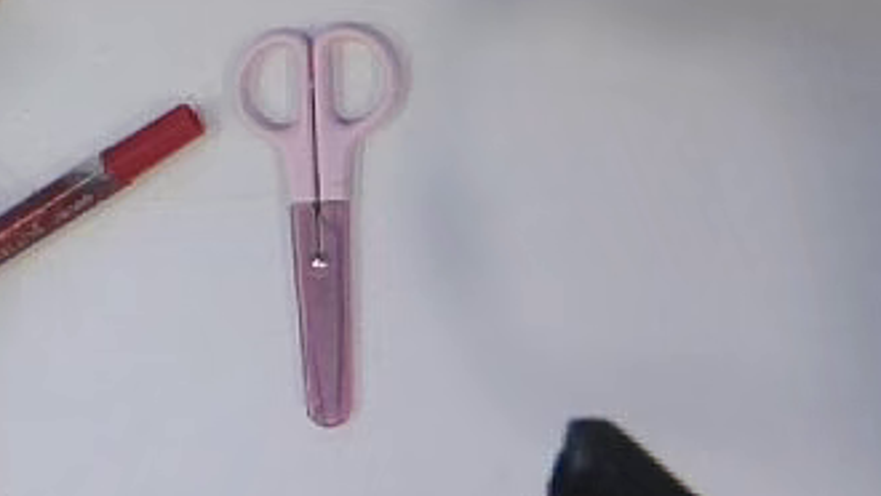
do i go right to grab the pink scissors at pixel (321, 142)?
yep
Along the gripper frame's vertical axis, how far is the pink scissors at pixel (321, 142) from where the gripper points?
down 8 cm
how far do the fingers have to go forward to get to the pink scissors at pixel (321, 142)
27 cm
